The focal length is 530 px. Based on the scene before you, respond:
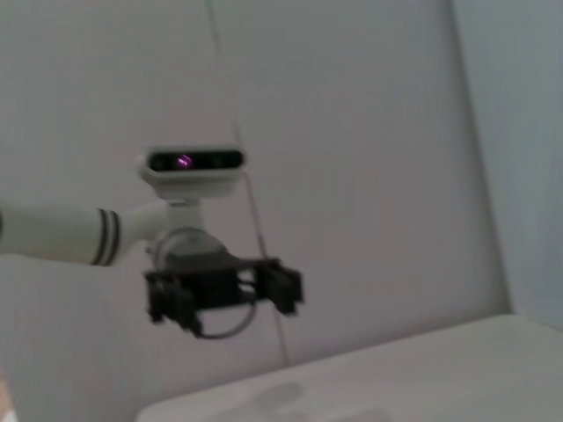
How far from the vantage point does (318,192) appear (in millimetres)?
824

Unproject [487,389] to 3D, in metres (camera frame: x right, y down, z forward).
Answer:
(0.240, 0.212, 0.645)

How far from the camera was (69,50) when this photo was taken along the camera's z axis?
0.733m

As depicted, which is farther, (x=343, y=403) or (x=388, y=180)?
(x=388, y=180)

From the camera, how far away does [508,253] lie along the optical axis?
879 mm

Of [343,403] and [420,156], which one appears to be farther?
[420,156]

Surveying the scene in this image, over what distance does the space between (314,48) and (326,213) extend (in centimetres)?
25.1

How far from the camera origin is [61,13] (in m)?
0.731

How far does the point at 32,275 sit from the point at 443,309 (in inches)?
24.63

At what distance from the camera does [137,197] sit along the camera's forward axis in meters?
0.758

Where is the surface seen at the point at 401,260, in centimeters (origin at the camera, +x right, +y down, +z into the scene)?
(18.5, 7.8, 86.3)

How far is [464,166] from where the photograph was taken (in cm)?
88.7

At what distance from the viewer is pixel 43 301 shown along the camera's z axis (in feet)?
2.408

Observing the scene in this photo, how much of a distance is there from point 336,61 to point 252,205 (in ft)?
0.838

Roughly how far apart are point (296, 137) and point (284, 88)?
2.97 inches

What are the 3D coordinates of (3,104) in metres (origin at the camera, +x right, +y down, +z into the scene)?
(-0.378, -0.144, 0.716)

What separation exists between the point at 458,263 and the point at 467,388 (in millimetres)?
272

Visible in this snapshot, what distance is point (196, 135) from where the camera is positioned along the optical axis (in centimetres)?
77.5

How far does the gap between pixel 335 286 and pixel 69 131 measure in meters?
0.449

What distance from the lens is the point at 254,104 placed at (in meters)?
0.793
